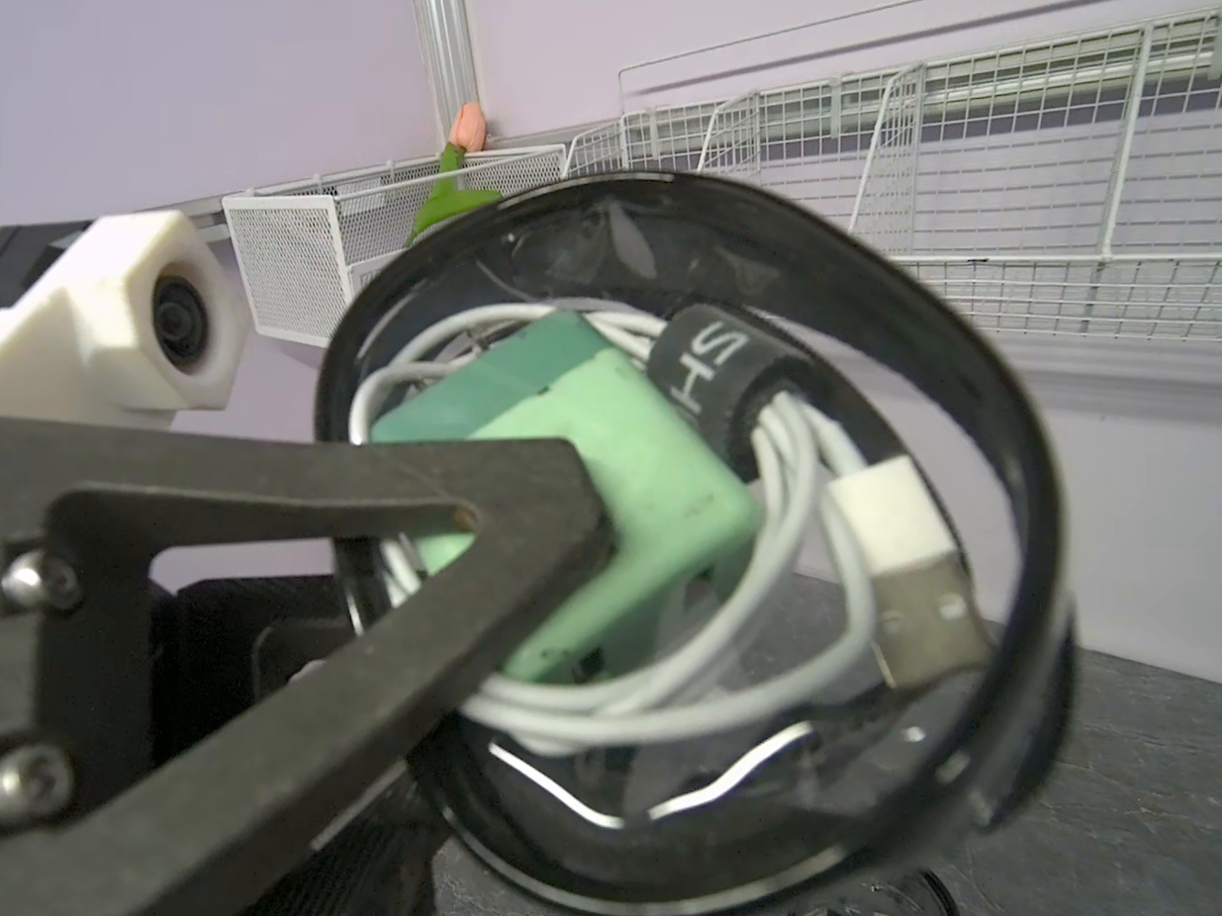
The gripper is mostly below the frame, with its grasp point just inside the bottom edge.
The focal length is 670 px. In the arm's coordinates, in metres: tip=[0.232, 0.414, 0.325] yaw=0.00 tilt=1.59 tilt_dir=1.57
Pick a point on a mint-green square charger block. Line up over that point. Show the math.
Mint-green square charger block: pixel (642, 472)
Where the gripper would land: (520, 871)
Error right in the picture ≈ 0.025 m
Error up in the picture ≈ 0.013 m
Picture right, in the arm's axes = (cos(yaw), sin(yaw)) = (cos(0.00), sin(0.00)) = (1.000, 0.000)
Picture up, in the arm's axes = (-sin(yaw), cos(yaw)) = (0.000, 1.000)
Move = error right × picture right + error up × picture up = 0.025 × (1.000, 0.000) + 0.013 × (0.000, 1.000) = (0.025, 0.013) m
Target = tip + move = (0.232, 0.414) + (0.025, 0.013) = (0.257, 0.427) m
Distance to move = √(0.025² + 0.013²) = 0.028 m
Already lined up (within 0.02 m)? 0.028 ≥ 0.02, so no
